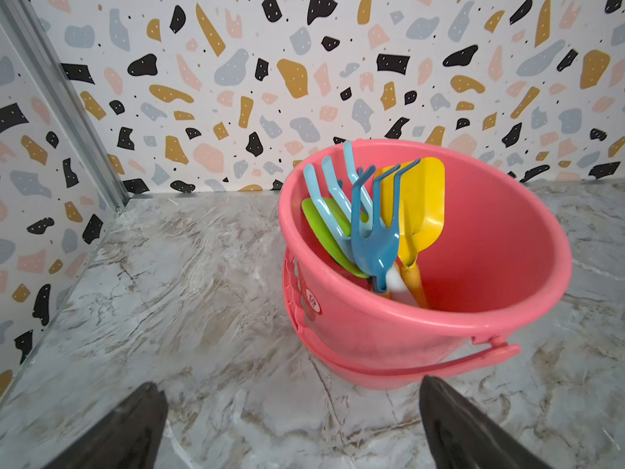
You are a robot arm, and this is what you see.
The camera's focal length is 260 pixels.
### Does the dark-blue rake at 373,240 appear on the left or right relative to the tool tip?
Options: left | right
right

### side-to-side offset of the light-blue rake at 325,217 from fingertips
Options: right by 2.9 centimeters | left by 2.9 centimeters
right by 2.9 centimeters

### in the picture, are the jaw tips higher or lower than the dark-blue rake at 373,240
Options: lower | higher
lower

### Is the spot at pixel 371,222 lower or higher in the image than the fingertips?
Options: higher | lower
higher

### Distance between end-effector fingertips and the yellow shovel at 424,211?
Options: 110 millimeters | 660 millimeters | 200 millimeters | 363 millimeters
200 millimeters

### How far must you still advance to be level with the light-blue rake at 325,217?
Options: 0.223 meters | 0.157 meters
0.157 meters

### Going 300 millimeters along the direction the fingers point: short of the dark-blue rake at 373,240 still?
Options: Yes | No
No

